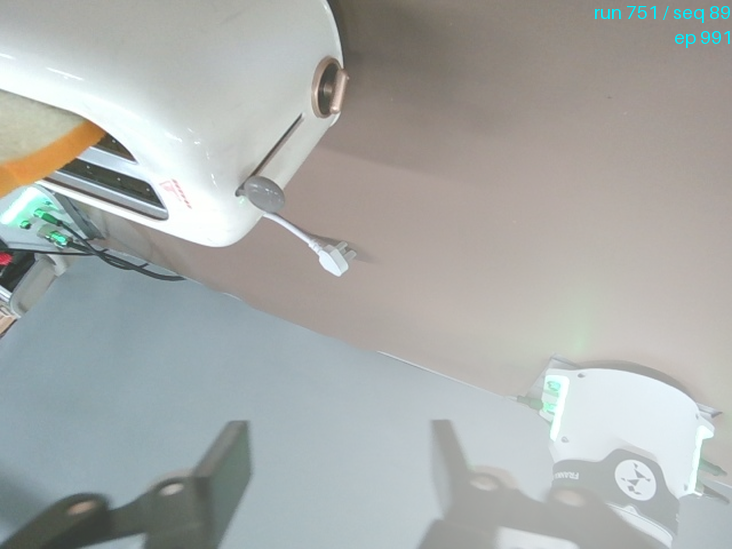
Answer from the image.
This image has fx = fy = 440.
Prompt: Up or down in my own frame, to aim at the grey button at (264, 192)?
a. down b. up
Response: b. up

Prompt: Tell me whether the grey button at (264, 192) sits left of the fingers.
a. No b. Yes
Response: b. Yes

